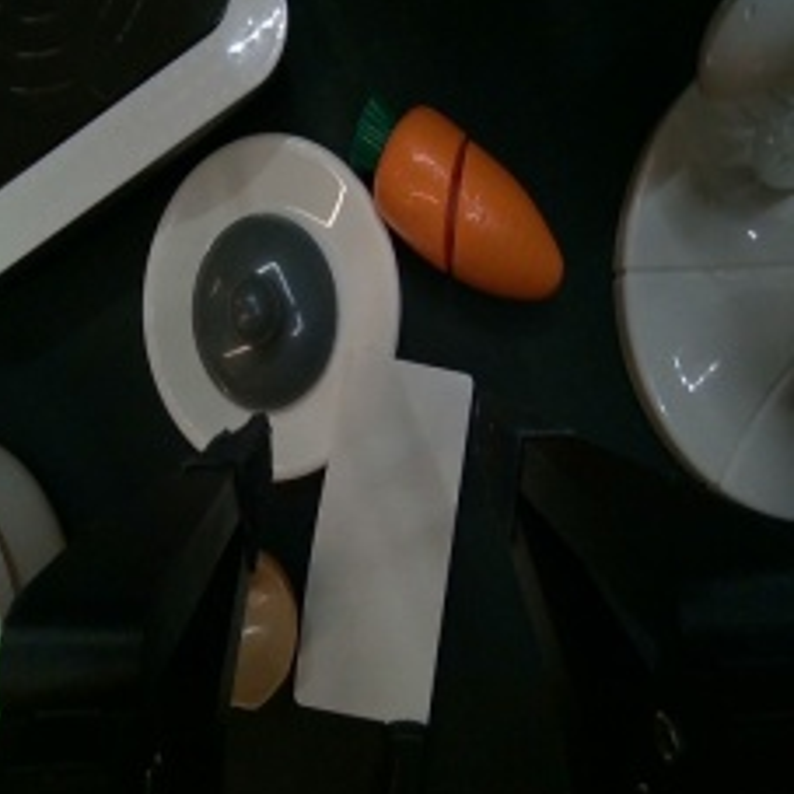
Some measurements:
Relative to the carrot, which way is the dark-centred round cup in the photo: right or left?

left

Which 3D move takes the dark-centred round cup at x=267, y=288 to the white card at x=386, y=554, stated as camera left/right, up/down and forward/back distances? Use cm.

4.5 to the right, 7.7 down and 0.9 forward

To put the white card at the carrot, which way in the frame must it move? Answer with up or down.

up

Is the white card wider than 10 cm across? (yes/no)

no

